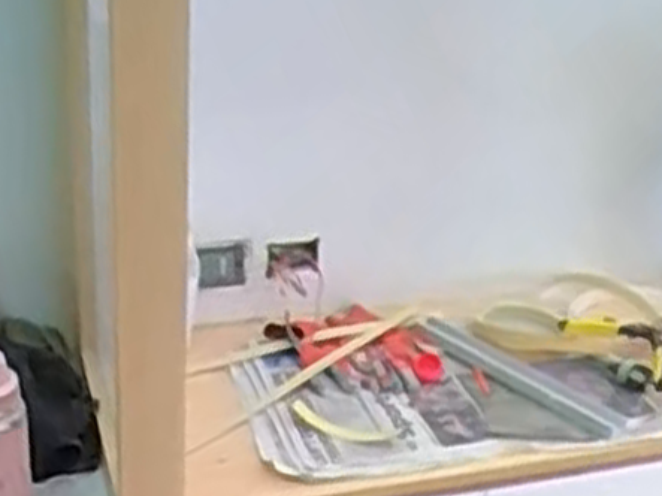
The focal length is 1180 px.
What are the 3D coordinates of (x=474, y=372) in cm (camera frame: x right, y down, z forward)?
(21.2, 18.5, 173.7)

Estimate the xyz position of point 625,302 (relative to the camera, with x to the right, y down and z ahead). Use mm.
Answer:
(480, 89, 1903)

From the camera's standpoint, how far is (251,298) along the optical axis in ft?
5.930

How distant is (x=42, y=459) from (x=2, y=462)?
17.4 cm

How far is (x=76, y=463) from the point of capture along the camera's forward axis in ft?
4.750

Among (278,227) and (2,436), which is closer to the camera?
(2,436)

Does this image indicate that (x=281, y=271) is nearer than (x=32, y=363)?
No

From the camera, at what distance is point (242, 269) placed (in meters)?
1.789

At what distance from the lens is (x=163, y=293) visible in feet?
4.643

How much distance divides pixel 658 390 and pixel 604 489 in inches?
6.17

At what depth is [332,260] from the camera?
1.908 m

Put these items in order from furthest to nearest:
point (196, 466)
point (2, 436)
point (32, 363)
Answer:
1. point (32, 363)
2. point (196, 466)
3. point (2, 436)

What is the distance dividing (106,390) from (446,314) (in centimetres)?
58.0

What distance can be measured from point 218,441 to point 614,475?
1.814 ft

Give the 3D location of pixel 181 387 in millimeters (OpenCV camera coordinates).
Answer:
(-186, 175, 1486)

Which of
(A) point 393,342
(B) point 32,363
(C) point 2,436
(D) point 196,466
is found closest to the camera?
(C) point 2,436

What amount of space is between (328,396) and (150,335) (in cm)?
28.7

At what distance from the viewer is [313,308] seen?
183.2cm

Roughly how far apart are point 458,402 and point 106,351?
0.481m

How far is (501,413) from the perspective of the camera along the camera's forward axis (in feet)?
5.424

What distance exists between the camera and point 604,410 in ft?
5.479

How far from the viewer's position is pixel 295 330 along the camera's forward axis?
175.1 centimetres

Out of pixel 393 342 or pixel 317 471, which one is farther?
pixel 393 342
